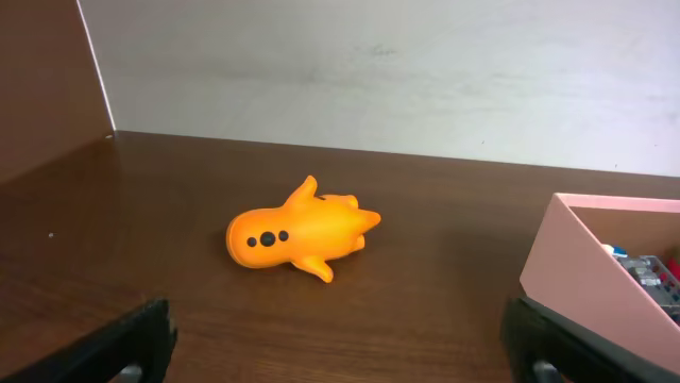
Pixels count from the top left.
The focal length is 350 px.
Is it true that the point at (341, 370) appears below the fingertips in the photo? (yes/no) yes
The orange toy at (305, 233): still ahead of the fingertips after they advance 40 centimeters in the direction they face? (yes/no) no
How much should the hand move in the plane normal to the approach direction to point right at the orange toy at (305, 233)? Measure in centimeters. left 3 centimeters, down 10 centimeters
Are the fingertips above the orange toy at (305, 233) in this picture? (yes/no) no
